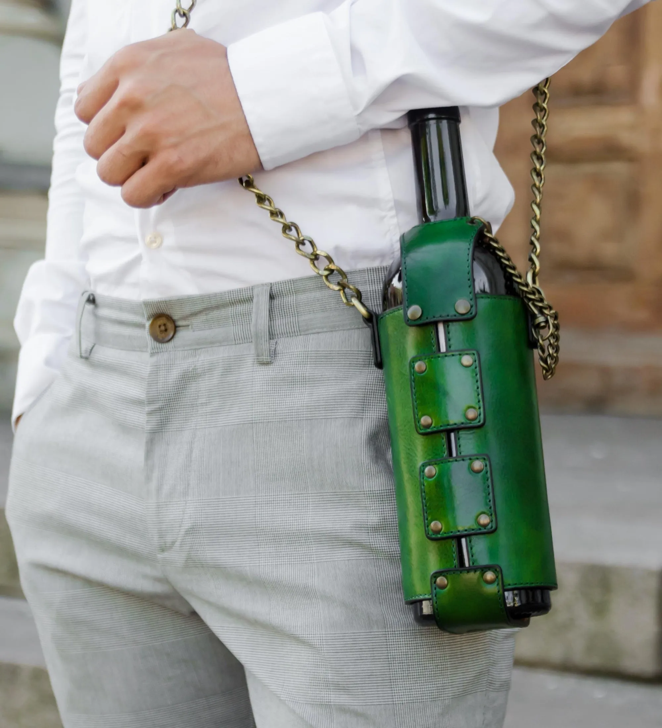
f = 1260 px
Q: Determine the physical width of the belt loop at column 260, row 323. Answer in inches. Tell me briefly.
A: The width of the belt loop at column 260, row 323 is 0.4 in.
Q: Please, the length of the belt loop at column 260, row 323? Answer in inches. Tell me briefly.
A: Measured end to end, the belt loop at column 260, row 323 is approximately 1.9 in.
